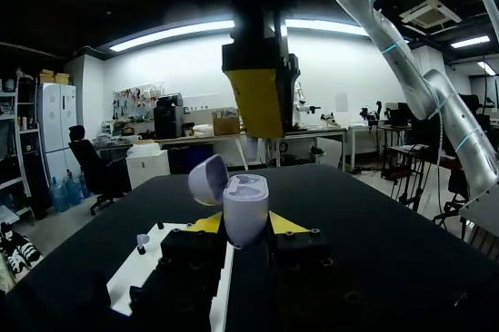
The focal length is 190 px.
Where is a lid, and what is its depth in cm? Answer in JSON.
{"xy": [204, 180], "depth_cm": 10.1}
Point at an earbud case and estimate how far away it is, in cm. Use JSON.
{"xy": [246, 201], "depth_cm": 9.7}
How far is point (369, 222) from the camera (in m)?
0.274
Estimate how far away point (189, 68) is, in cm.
303.5
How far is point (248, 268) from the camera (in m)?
0.216
